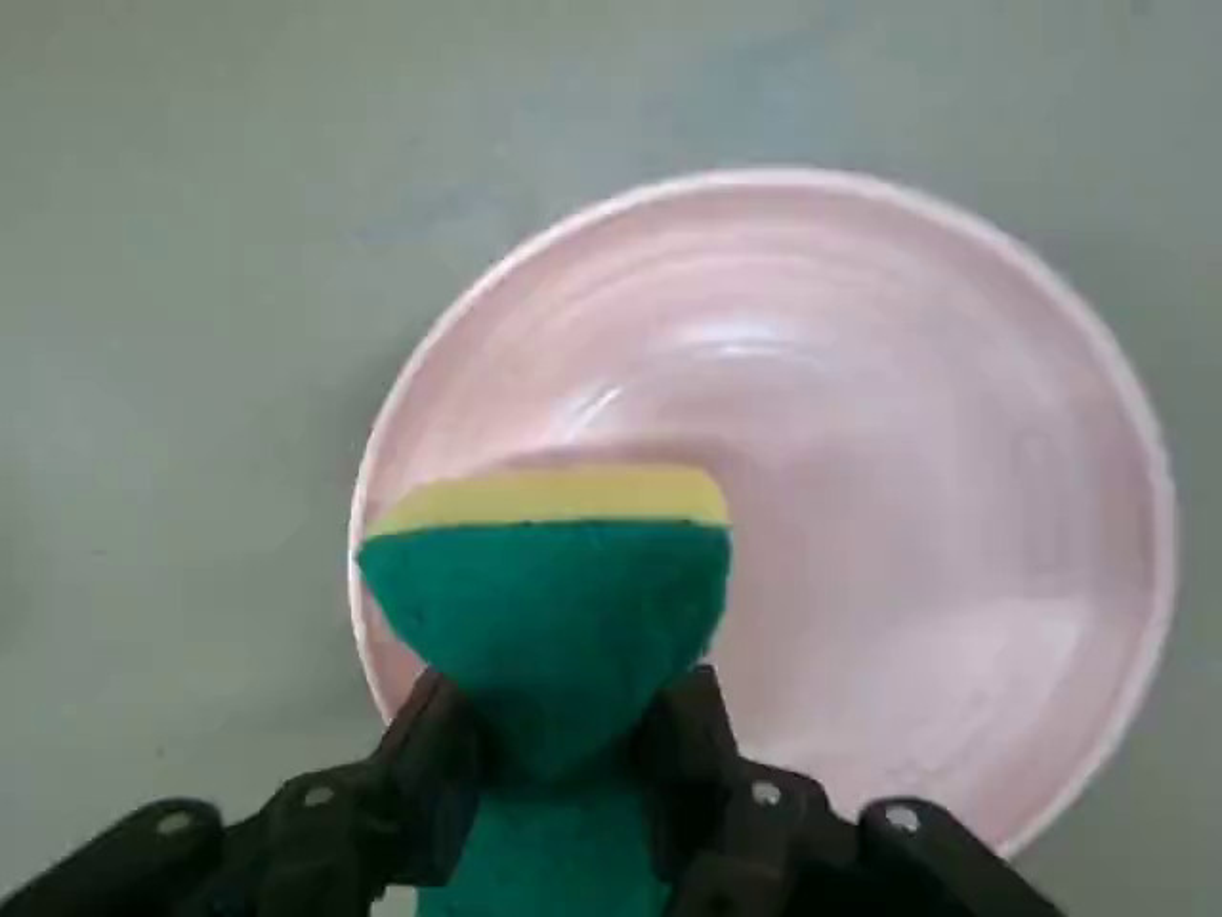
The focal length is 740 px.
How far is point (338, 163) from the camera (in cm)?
18.6
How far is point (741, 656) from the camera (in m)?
0.21
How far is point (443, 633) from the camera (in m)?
0.13
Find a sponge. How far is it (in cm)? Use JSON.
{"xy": [562, 591], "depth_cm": 12.9}
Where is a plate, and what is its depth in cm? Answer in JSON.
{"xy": [923, 428], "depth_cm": 18.9}
